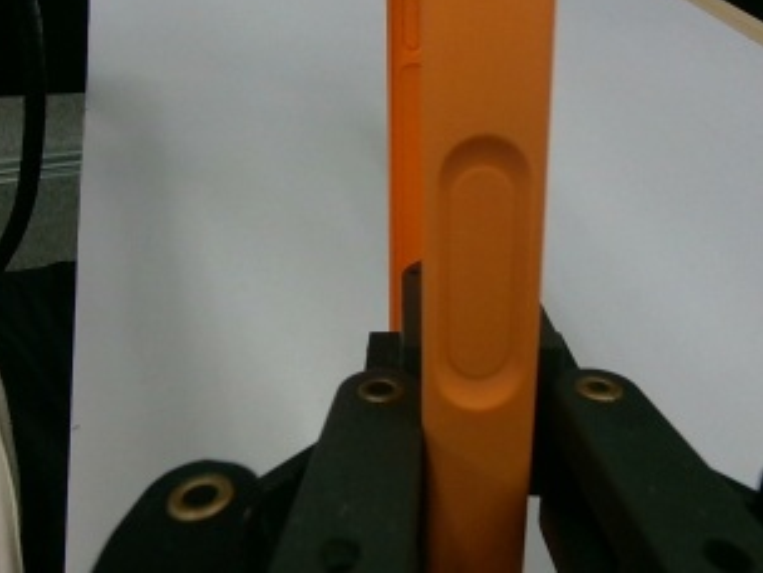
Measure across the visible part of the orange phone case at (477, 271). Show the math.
Real size: about 1.2 cm
Edge pixels: (422, 271), (538, 271)
Size in pixels = 538 - 422 = 116 px
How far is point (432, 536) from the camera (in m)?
0.07
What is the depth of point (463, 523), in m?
0.07
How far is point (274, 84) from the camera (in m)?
0.33
